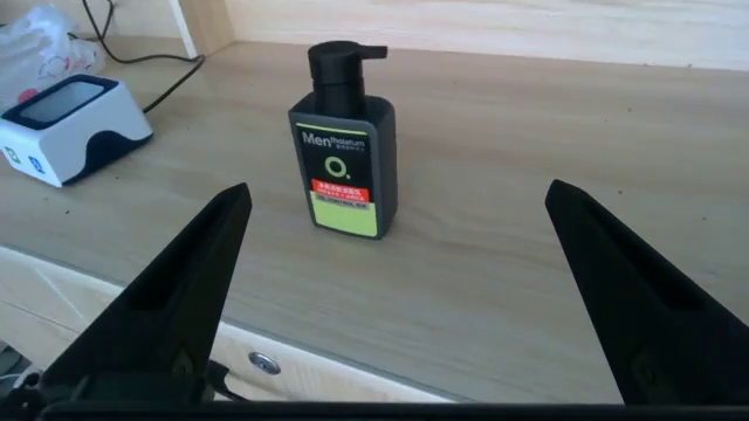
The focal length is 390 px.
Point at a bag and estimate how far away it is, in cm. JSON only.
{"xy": [42, 56], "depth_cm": 56.5}
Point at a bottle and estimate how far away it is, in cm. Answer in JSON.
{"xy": [342, 118], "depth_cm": 23.4}
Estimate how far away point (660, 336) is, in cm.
7.6
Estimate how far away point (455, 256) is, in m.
0.282
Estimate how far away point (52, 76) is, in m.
0.549
